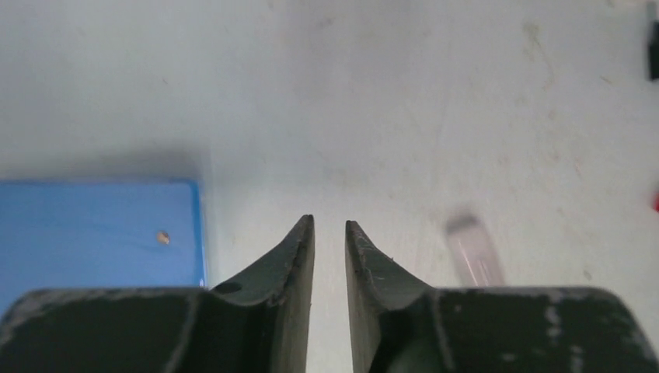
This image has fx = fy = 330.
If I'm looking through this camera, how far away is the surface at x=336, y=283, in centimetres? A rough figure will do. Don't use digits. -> twenty-two centimetres
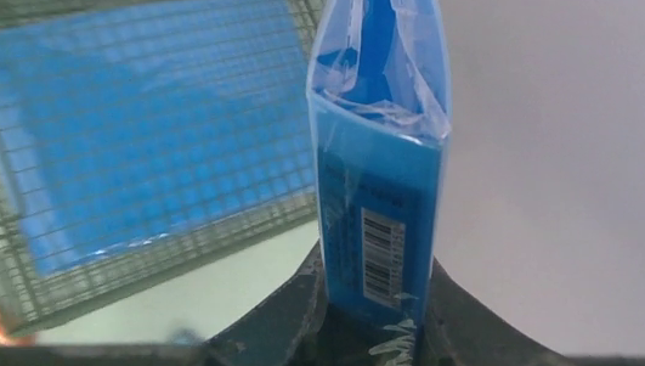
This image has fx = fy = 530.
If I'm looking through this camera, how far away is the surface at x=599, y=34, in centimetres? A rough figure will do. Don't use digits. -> thirty-nine centimetres
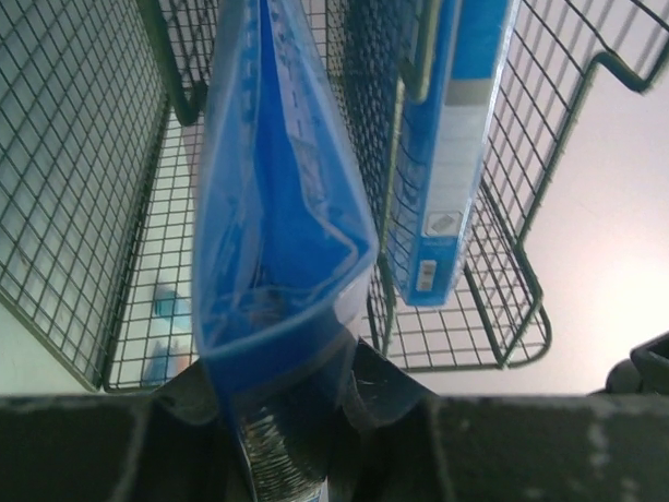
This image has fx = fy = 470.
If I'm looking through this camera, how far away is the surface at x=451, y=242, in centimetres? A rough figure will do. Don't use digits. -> twenty centimetres
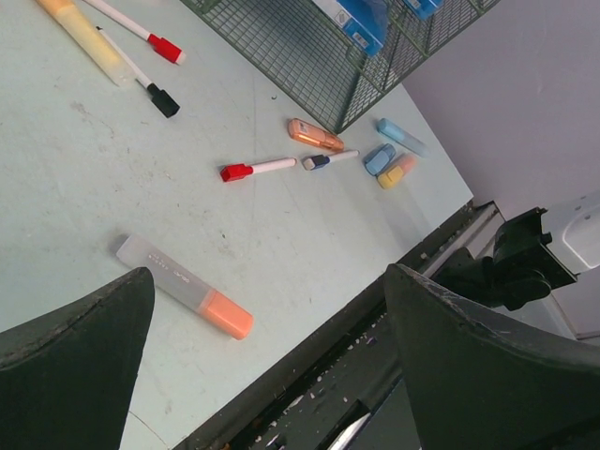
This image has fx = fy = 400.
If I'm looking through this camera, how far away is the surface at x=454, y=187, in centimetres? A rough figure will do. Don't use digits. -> seventy-two centimetres
